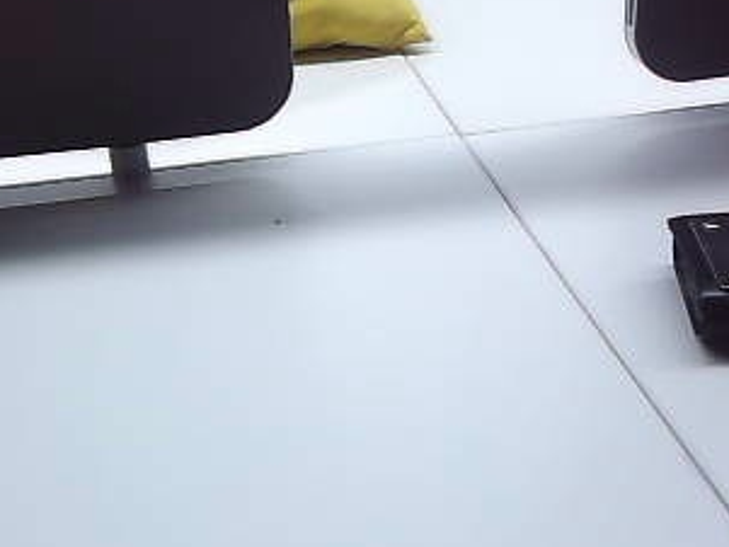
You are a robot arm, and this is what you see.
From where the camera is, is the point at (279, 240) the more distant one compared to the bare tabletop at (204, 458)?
yes
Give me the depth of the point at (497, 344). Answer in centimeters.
Roughly 46 centimeters from the viewpoint.
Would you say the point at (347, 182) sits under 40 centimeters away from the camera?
no
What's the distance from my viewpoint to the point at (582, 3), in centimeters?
92 centimeters, roughly.
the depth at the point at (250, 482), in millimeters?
381 millimeters.
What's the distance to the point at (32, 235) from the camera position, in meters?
About 0.59 meters from the camera.
